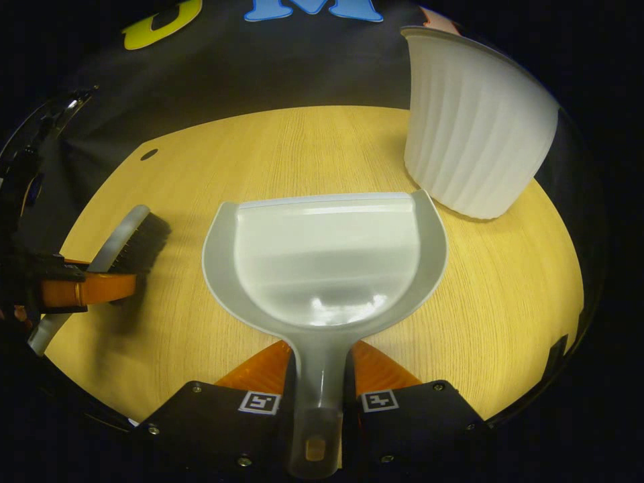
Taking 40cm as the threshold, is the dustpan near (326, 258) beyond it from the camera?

no

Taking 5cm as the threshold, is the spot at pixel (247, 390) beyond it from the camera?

yes

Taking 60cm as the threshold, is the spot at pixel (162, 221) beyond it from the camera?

no

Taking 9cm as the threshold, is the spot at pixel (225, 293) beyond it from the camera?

yes

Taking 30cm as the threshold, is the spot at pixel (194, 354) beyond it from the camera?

no

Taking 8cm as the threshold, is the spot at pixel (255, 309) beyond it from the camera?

yes

